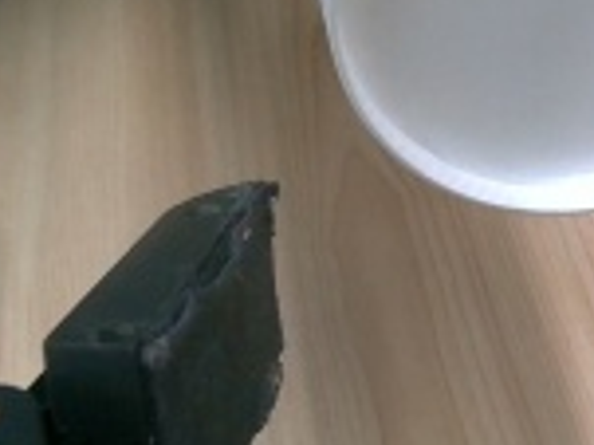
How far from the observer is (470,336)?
220mm

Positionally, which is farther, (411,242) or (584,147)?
(411,242)

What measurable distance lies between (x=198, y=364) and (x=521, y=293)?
16.0 cm

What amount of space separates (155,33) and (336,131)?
9.2cm

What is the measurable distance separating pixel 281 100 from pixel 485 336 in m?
0.112

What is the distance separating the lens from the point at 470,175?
116mm

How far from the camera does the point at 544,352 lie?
8.28 inches

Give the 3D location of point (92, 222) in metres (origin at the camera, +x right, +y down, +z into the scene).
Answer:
(-0.061, 0.000, 0.285)

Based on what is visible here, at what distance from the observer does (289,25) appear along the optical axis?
0.305 meters

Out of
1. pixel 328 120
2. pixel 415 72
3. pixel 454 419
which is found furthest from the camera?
pixel 328 120

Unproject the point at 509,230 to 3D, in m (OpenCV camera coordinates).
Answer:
(0.059, 0.002, 0.232)

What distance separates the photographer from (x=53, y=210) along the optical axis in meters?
0.293

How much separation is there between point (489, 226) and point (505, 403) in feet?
0.170

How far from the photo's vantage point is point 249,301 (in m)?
0.087

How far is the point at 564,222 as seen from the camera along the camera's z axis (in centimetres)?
22.7

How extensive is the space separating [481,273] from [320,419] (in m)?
0.057

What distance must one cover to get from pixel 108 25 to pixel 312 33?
0.083 metres

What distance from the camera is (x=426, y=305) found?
0.229 meters

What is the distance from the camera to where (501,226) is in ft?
0.766

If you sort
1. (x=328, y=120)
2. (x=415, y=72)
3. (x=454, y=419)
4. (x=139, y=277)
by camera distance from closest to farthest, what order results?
(x=139, y=277)
(x=415, y=72)
(x=454, y=419)
(x=328, y=120)

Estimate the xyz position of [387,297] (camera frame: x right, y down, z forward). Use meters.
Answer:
(0.025, 0.020, 0.235)

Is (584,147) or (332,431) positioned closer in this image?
(584,147)

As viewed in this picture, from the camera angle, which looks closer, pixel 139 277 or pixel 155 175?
pixel 139 277
